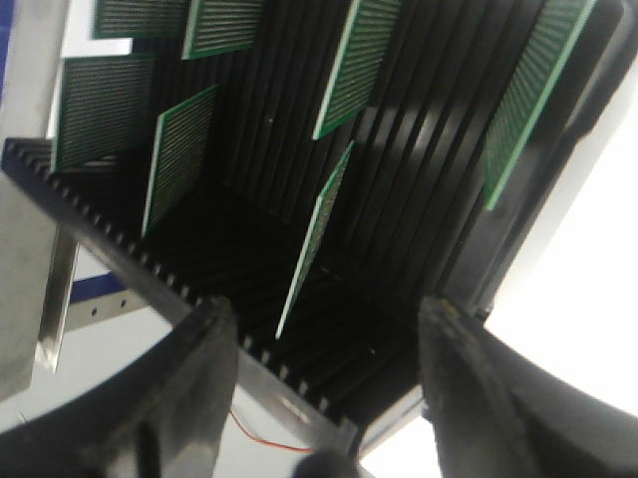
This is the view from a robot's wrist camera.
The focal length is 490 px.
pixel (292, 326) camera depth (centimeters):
20
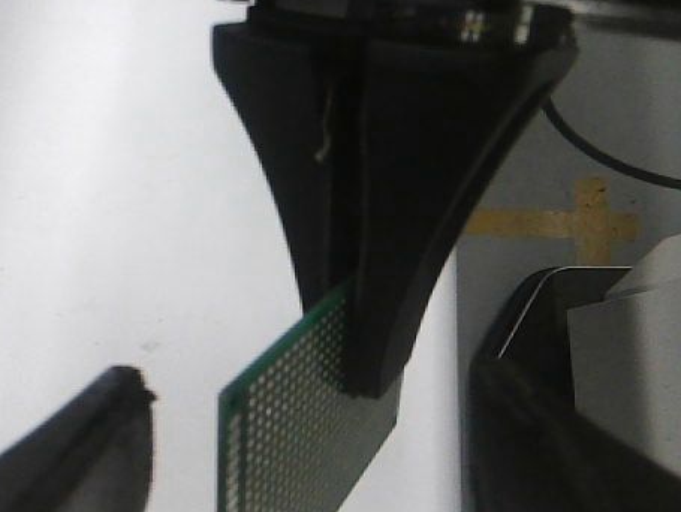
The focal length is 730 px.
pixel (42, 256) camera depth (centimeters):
28
